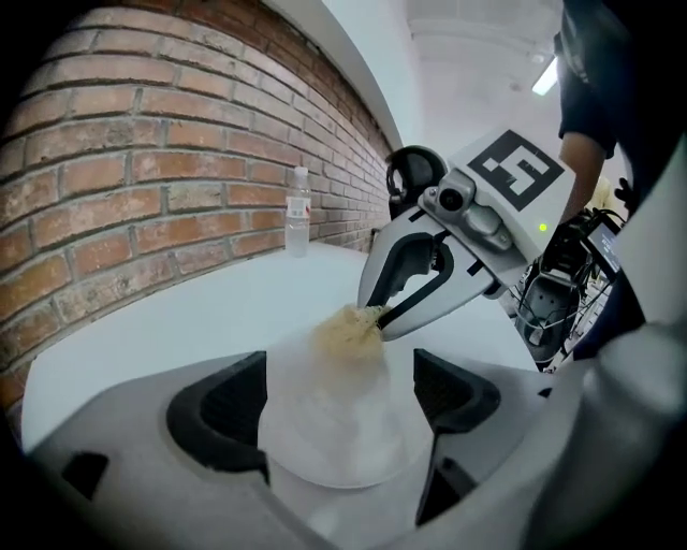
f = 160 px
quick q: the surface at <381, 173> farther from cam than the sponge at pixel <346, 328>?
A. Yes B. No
A
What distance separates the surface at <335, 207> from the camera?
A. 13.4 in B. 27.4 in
B
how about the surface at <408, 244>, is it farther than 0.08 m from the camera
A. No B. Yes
B
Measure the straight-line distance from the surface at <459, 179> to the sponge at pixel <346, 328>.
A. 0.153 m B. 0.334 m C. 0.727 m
A
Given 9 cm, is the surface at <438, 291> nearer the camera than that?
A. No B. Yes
A
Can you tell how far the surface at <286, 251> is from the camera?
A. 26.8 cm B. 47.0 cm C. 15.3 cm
B
